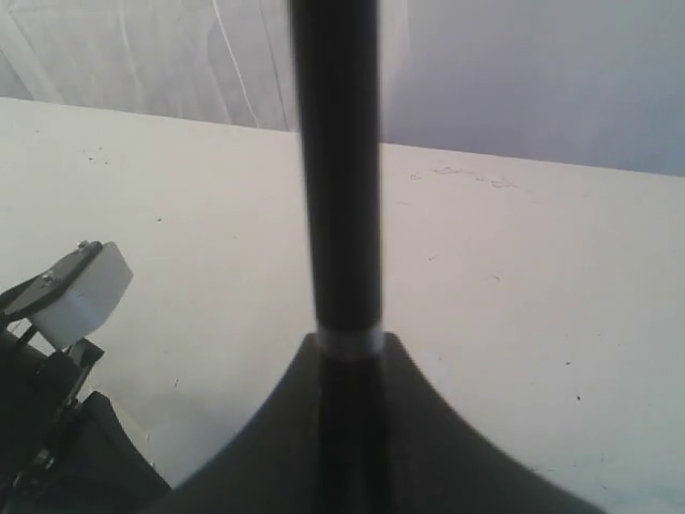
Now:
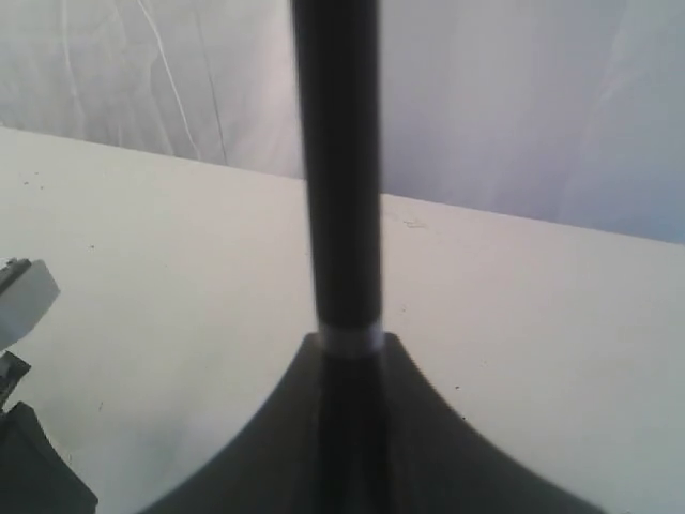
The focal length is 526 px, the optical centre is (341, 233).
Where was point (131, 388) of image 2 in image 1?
[206, 365]
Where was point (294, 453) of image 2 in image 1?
on the gripper
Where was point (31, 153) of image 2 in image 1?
[94, 130]
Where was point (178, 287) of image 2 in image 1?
[248, 260]
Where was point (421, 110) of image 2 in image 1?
[503, 55]
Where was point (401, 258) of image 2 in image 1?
[487, 222]
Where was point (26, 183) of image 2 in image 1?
[91, 160]
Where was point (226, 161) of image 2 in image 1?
[287, 130]
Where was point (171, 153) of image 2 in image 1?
[228, 123]
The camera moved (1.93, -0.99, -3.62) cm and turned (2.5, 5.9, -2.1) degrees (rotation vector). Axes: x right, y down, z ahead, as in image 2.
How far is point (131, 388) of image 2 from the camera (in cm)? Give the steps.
Match in image 1: (206, 365)
Lens distortion: small
Without the rotation = (206, 365) rotated by (-2.5, -5.9, 2.1) degrees = (139, 388)
Shift in x = 139 − 131 = 8 px, too small to triangulate
Depth by eye ≈ 39.6 cm
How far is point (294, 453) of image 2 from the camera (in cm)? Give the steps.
Match in image 1: it moves with the camera, so can't triangulate
Depth by eye ≈ 7.2 cm
